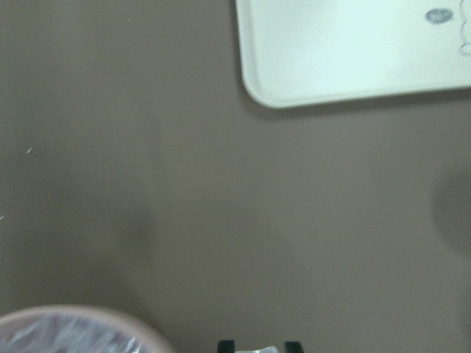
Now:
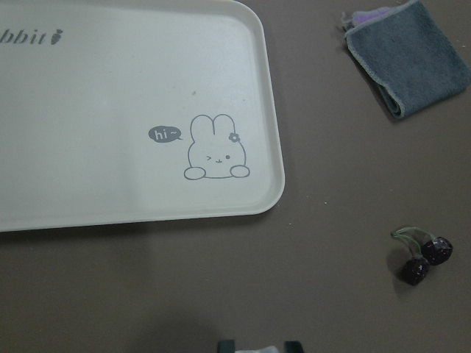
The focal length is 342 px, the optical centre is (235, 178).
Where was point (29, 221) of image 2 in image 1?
[349, 90]
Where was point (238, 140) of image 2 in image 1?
out of view
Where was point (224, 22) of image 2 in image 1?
out of view
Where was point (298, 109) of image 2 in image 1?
out of view
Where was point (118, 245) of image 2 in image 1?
[417, 108]
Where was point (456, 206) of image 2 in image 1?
out of view
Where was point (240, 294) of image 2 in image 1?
out of view
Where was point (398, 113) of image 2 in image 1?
out of view
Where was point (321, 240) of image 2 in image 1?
out of view
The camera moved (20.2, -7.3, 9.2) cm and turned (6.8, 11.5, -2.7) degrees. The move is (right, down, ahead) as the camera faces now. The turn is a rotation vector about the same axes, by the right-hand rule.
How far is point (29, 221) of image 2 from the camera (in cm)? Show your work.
Match in image 1: (349, 90)
Lens distortion: small
Corrected for the turn = (349, 90) rotated by (-6.8, -11.5, 2.7) degrees = (278, 139)
Shift in x = 278 - 29 = 249 px
Pixels from centre = 278 - 235 = 43 px
Depth = (focal length * move right - pixels from centre * move ahead) / shift = (342 * 20.2 - 43 * 9.2) / 249 = (6908.4 - 395.6) / 249 = 6512.8 / 249 = 26.2 cm
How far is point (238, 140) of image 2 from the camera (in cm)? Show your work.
Match in image 1: out of view, so can't triangulate
Estimated depth: about 31.9 cm
